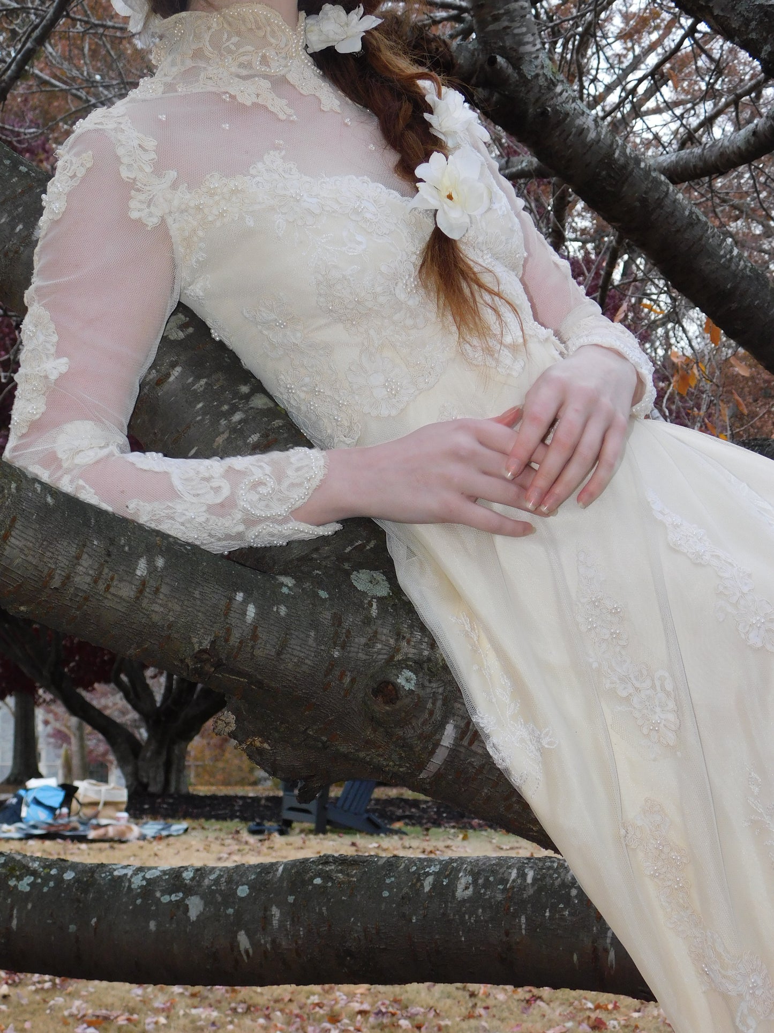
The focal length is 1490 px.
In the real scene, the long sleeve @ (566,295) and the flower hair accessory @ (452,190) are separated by 0.6 feet, point to point.
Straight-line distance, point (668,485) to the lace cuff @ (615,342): 0.5 feet.
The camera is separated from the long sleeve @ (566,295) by 4.6 feet.
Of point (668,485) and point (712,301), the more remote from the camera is point (712,301).
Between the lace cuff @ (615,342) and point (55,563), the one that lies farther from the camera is the lace cuff @ (615,342).
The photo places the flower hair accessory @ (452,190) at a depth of 4.2 feet.
